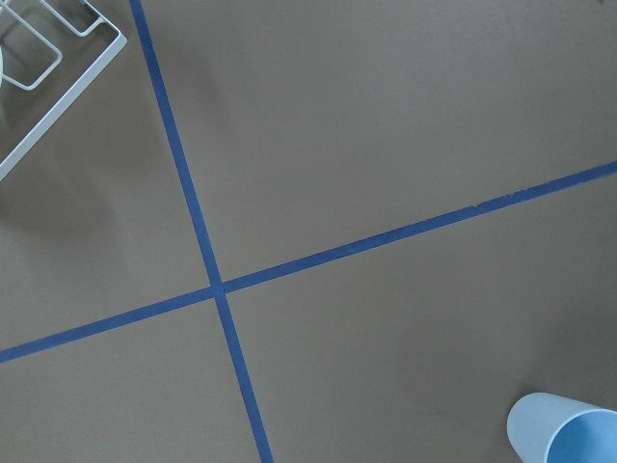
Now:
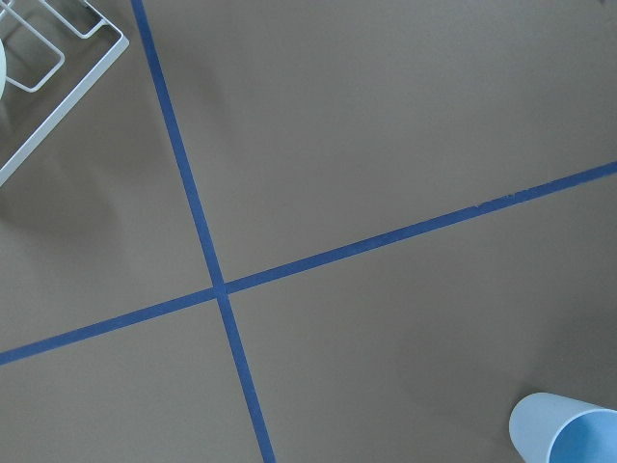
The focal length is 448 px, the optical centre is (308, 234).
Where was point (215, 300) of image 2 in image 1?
[213, 299]
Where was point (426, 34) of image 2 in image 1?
[425, 33]
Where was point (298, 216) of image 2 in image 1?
[296, 215]
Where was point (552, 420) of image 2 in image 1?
[551, 420]
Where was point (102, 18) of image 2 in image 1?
[100, 16]
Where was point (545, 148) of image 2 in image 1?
[544, 147]
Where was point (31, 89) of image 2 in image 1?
[28, 87]
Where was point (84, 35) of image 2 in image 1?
[81, 33]
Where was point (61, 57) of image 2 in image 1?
[58, 55]
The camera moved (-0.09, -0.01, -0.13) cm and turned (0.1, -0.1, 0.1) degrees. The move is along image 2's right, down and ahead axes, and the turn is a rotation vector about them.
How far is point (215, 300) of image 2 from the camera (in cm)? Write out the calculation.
Same point in image 1: (213, 299)
Lens distortion: small
With the camera's turn undone = (213, 299) rotated by (-0.1, 0.1, -0.1) degrees = (214, 300)
Parallax in x = 214 - 215 = -1 px, too small to triangulate
Estimated depth ≈ 38.7 cm
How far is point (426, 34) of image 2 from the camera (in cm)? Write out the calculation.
Same point in image 1: (425, 33)
Lens distortion: small
With the camera's turn undone = (425, 33) rotated by (-0.1, 0.1, -0.1) degrees = (425, 34)
Parallax in x = 425 - 426 = -1 px, too small to triangulate
Estimated depth ≈ 40.4 cm
